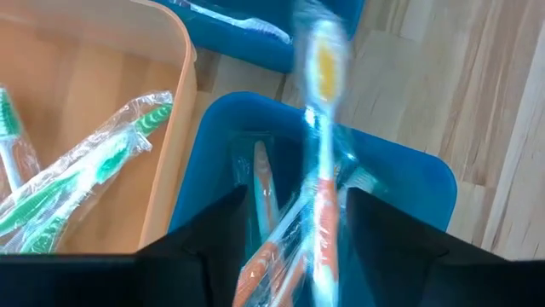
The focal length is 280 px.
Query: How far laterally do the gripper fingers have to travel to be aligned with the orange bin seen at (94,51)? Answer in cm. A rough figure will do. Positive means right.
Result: -12
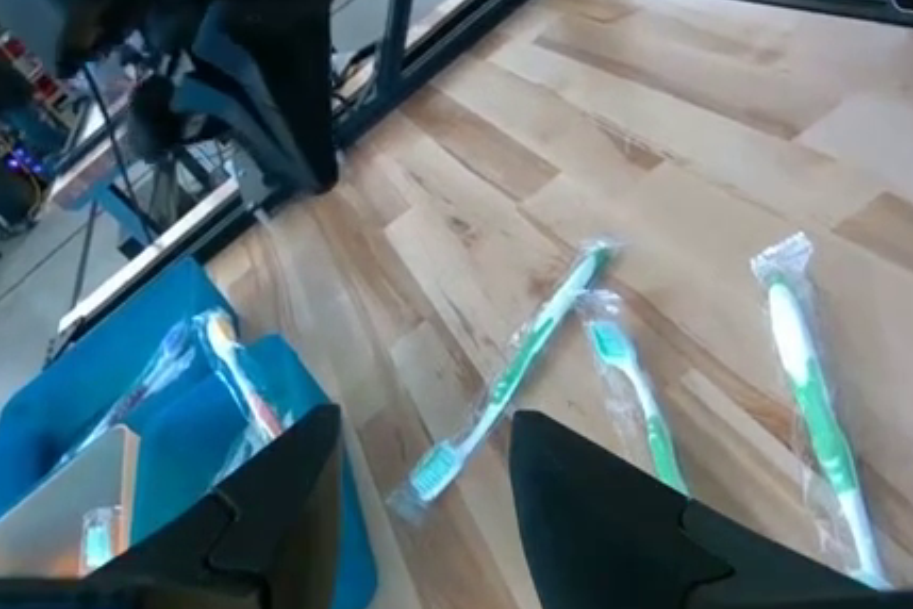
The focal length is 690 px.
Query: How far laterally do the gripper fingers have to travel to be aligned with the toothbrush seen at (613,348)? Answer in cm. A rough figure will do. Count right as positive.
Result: 12
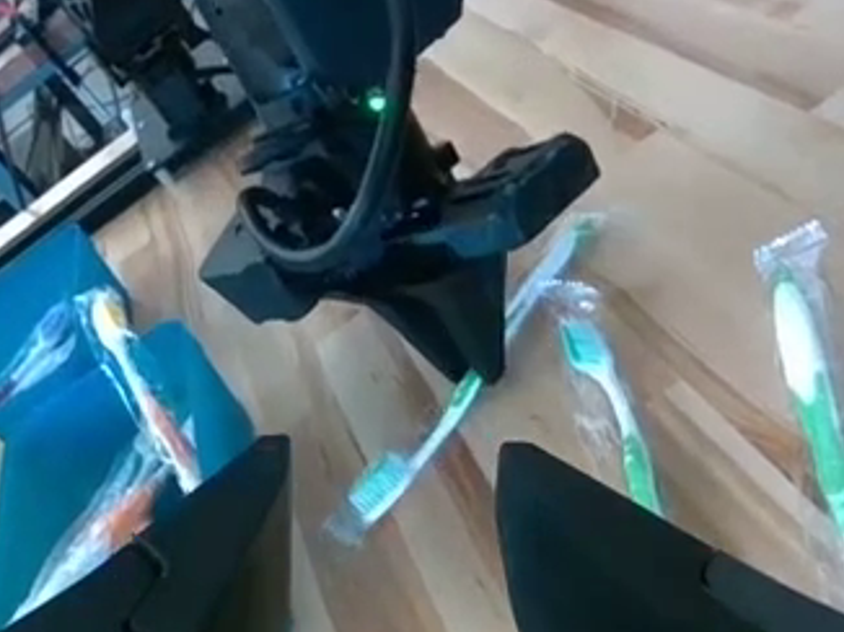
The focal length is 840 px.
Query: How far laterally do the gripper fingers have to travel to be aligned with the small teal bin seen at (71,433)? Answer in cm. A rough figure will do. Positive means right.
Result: -16
